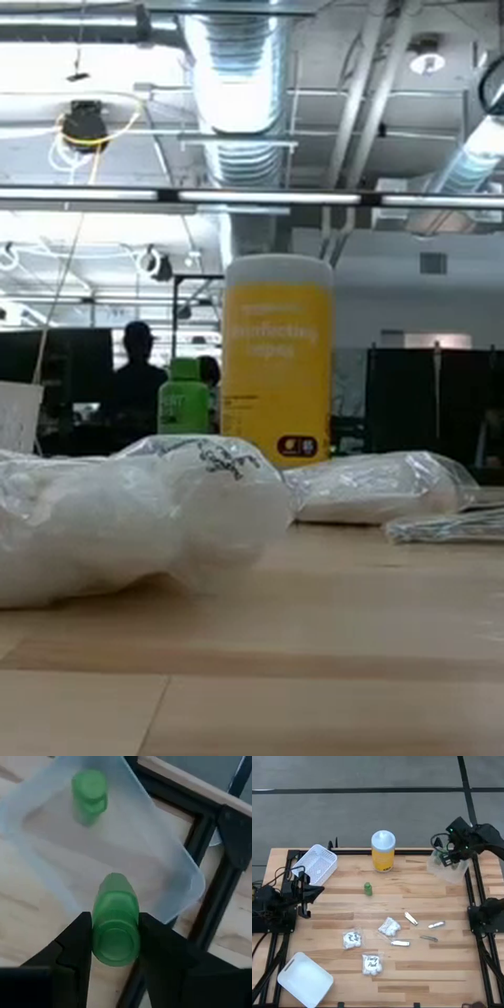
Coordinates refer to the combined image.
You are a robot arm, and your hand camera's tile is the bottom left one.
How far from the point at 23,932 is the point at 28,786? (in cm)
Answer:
16.7 cm
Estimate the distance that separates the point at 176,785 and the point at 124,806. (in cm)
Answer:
6.2 cm
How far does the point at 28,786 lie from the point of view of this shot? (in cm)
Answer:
24.1 cm
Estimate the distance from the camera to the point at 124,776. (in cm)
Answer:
22.3 cm
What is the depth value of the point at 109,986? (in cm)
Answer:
28.6 cm
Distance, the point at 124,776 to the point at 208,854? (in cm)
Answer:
14.7 cm
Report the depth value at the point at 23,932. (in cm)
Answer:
25.5 cm
